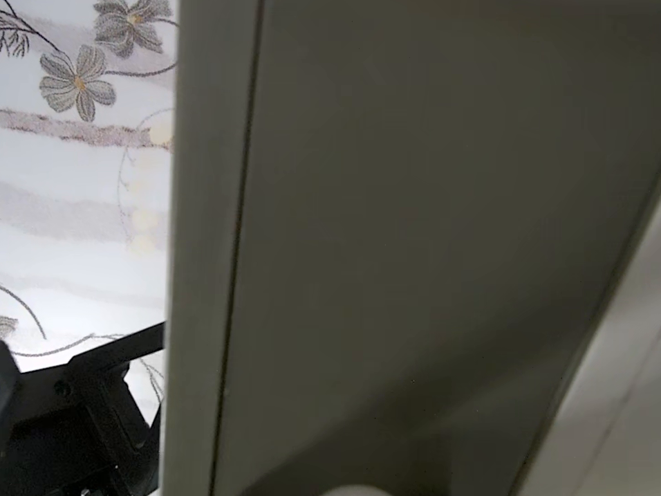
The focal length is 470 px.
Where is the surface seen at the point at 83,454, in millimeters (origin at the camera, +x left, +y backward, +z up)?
(102, -188, -79)

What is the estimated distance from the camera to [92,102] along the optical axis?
0.66 meters

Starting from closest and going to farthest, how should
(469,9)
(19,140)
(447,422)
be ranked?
(469,9)
(447,422)
(19,140)

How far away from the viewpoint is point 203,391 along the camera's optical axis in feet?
0.27

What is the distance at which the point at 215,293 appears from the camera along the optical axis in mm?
77

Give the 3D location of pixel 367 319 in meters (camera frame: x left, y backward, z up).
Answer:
(-0.006, -0.079, -0.011)

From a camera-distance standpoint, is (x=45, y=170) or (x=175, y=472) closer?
(x=175, y=472)

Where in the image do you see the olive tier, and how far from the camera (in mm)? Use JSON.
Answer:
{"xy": [444, 187], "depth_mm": 70}

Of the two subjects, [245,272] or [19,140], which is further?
[19,140]

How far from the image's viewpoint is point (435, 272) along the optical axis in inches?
2.99

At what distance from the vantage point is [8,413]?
0.11 metres

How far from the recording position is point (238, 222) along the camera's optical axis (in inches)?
2.84

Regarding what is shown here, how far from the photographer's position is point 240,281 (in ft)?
0.25

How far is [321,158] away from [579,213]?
0.132 feet

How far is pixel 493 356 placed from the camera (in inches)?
3.29

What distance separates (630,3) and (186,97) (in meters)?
0.06

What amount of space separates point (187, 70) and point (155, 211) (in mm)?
665

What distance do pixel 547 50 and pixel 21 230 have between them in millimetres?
759
